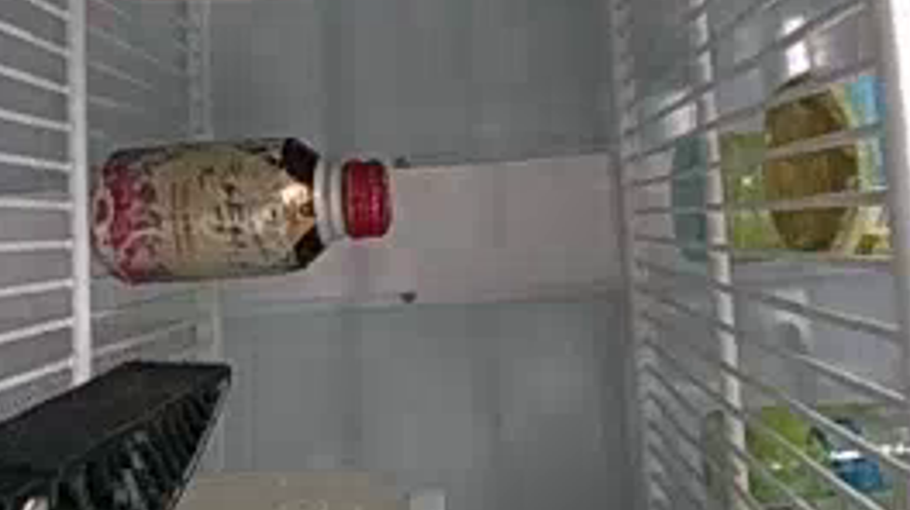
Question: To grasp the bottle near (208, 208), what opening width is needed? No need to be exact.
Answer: roughly 0.06m

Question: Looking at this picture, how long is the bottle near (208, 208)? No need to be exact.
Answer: roughly 0.13m

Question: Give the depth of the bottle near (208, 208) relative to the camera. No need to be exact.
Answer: roughly 0.33m

